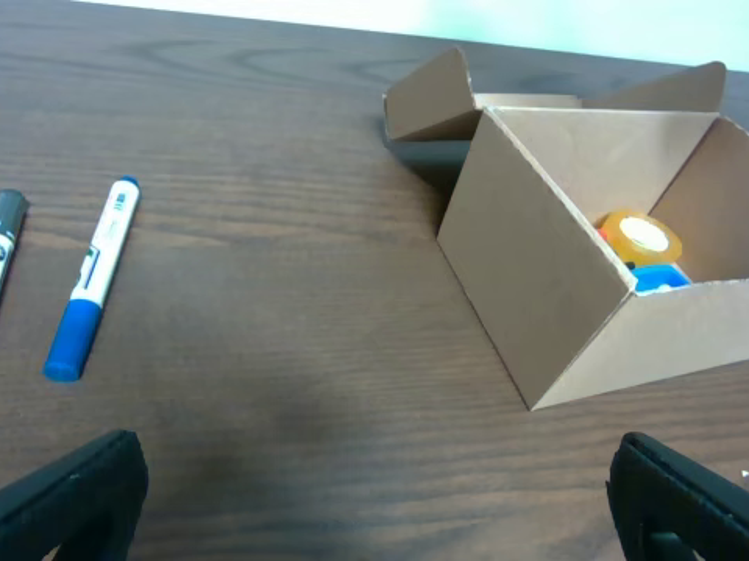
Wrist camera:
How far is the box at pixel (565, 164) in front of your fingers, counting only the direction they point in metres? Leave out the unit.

0.273

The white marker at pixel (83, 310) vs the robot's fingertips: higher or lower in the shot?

higher

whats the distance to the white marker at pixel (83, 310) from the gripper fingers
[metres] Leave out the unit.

0.202

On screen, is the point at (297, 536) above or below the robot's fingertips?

below

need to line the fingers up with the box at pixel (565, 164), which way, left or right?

right

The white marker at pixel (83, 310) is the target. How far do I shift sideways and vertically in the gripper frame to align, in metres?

left: 0.138 and down: 0.047

